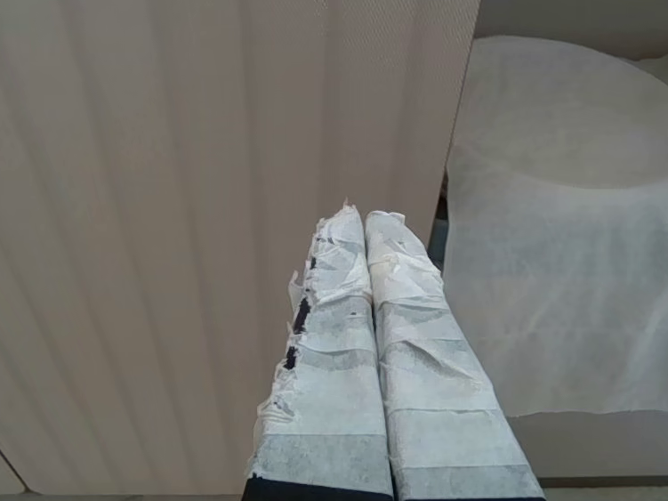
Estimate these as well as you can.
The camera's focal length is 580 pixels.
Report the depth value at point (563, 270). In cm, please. 46.9
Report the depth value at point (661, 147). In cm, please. 49.4
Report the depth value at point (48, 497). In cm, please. 72.6
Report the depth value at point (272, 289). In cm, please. 44.1
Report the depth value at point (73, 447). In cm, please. 59.7
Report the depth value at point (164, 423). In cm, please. 56.6
